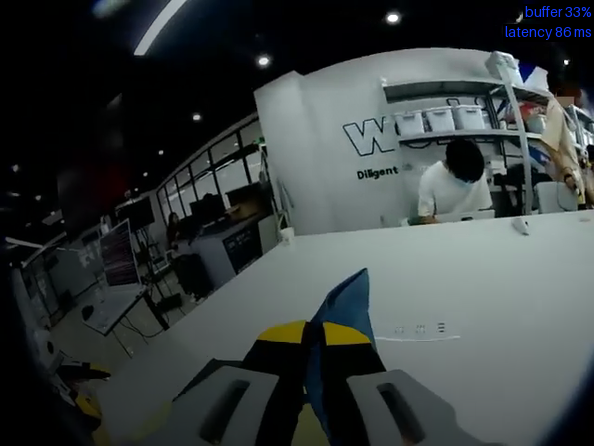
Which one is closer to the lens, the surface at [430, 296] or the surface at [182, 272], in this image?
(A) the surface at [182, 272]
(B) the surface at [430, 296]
(B) the surface at [430, 296]
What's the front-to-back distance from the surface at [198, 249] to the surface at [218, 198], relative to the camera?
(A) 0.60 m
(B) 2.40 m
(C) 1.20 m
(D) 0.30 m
(A) 0.60 m
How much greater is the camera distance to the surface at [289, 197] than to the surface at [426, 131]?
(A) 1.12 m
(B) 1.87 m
(A) 1.12 m
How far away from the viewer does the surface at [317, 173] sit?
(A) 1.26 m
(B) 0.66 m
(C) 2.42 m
(C) 2.42 m
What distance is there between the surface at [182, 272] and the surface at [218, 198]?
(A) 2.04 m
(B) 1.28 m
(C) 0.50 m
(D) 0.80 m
(B) 1.28 m
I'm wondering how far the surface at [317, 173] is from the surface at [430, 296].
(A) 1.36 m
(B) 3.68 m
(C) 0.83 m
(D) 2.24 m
(D) 2.24 m
